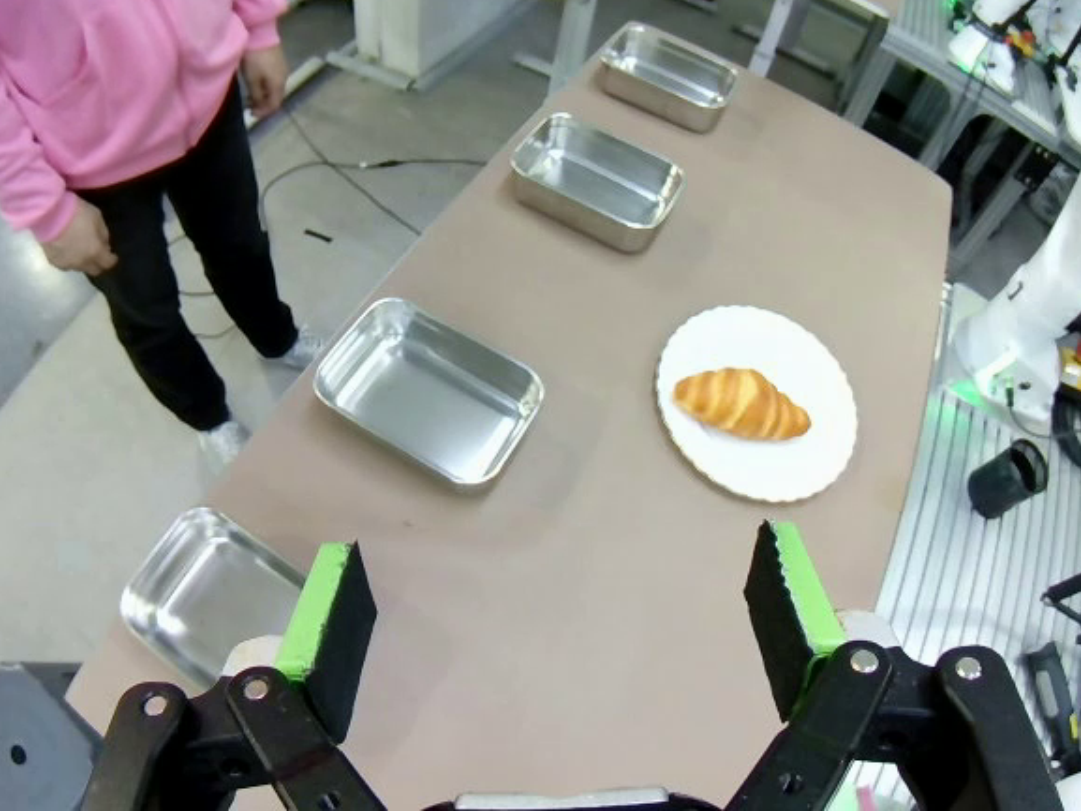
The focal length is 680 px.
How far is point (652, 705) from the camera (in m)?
0.516
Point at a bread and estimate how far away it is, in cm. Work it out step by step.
Pixel: (740, 401)
Edge pixels: (738, 437), (744, 369)
Size in the image = sqrt((744 - 738)**2 + (437 - 369)**2) = 68 px
Real size ~ 6.6 cm
Depth = focal length * real size / size in the image = 680 * 6.6 / 68 = 66.0 cm
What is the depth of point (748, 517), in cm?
61.0
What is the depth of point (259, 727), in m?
0.085
